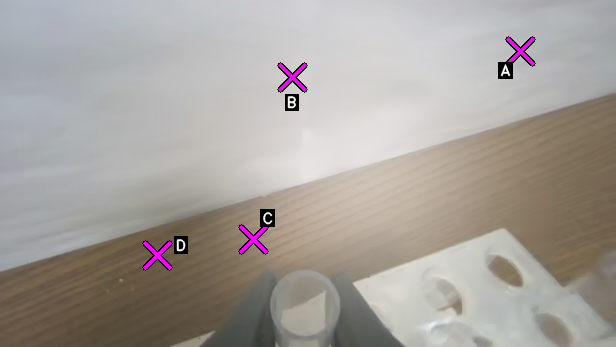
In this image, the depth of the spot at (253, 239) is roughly 0.241 m.
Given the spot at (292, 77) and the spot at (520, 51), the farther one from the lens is the spot at (520, 51).
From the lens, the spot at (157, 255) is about 0.230 m away.
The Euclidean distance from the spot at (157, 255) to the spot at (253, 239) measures 0.071 m.
